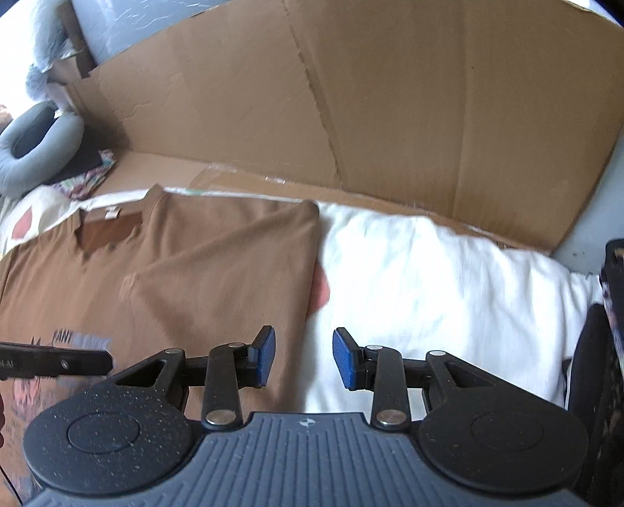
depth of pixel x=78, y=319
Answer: The camera is 240 millimetres from pixel x=78, y=319.
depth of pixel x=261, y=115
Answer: The camera is 273 millimetres from pixel x=261, y=115.
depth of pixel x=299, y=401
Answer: The camera is 171 millimetres from pixel x=299, y=401.
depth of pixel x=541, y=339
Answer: The camera is 150 millimetres from pixel x=541, y=339.
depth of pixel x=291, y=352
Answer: The camera is 190 millimetres from pixel x=291, y=352.
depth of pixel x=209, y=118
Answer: The camera is 324 millimetres from pixel x=209, y=118.
